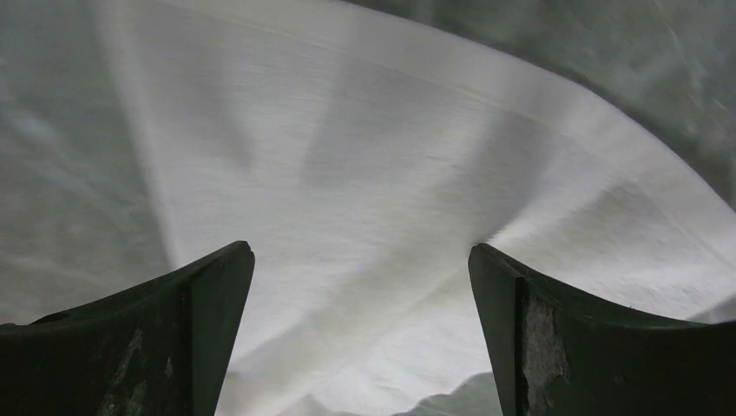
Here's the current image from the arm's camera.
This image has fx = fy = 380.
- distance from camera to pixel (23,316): 13.8 inches
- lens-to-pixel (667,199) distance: 5.9 inches
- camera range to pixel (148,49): 5.5 inches
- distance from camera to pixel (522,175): 6.0 inches
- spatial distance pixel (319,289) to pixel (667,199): 7.1 inches
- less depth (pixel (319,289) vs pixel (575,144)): pixel (575,144)
